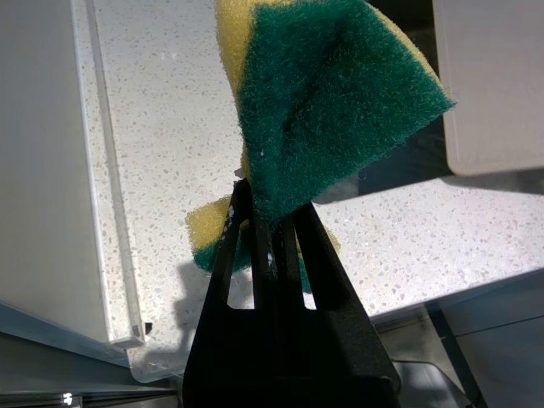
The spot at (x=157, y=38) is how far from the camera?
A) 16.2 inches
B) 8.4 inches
A

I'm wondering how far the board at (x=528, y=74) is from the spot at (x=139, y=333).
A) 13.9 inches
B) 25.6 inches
A

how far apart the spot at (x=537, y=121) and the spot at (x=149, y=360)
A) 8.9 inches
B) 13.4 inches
B

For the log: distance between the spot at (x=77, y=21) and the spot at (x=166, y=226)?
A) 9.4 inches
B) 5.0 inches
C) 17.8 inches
A

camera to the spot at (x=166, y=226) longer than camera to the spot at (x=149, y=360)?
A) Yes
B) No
A

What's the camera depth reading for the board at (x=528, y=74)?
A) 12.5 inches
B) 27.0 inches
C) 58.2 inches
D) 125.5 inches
A

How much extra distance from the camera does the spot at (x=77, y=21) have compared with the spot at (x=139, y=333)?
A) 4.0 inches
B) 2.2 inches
A

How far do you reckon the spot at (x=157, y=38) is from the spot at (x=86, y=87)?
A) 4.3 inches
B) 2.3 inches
A

